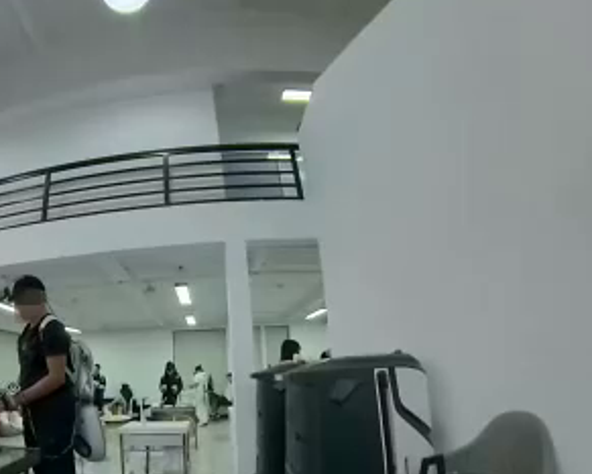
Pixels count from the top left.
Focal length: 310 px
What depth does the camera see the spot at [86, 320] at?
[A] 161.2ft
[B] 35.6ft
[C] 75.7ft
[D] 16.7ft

[D]

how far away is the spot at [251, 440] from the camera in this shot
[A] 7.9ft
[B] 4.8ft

[A]

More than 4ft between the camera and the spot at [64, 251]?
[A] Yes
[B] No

[A]

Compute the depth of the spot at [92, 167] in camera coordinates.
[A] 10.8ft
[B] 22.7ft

[A]

